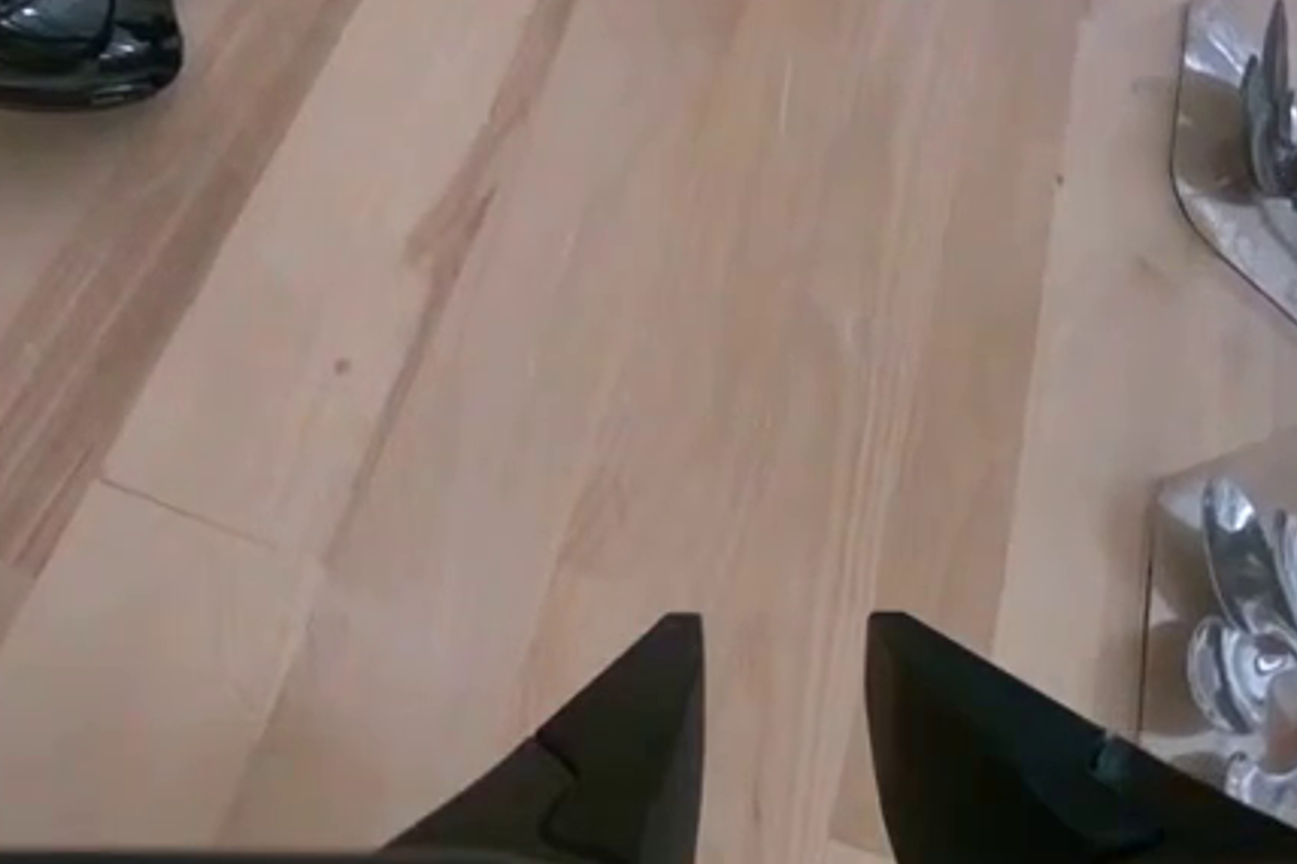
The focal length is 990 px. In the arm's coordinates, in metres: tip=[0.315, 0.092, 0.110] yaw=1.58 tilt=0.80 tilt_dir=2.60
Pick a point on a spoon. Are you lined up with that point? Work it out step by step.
Spoon: at (19, 22)
Going straight down, the gripper lands at: (470, 712)
Error right in the picture: about -0.099 m
Error up in the picture: about 0.114 m
Picture right, in the arm's axes = (cos(yaw), sin(yaw)) = (cos(1.58), sin(1.58)) = (-0.009, 1.000)
Picture up, in the arm's axes = (-sin(yaw), cos(yaw)) = (-1.000, -0.009)
Move = error right * picture right + error up * picture up = -0.099 * (-0.009, 1.000) + 0.114 * (-1.000, -0.009) = (-0.113, -0.100) m
Goal = tip + move = (0.315, 0.092) + (-0.113, -0.100) = (0.202, -0.008) m
Distance to move = sqrt((-0.113)^2 + (-0.100)^2) = 0.151 m
Lined up (within 0.02 m)? 0.151 >= 0.02, so no
